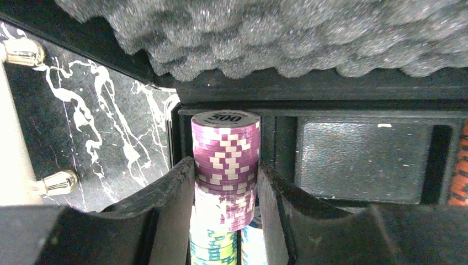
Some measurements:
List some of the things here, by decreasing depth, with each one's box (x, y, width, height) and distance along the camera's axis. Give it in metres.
1. yellow green poker chip stack: [190, 211, 47, 54]; 0.182 m
2. light blue poker chip stack: [241, 206, 27, 59]; 0.177 m

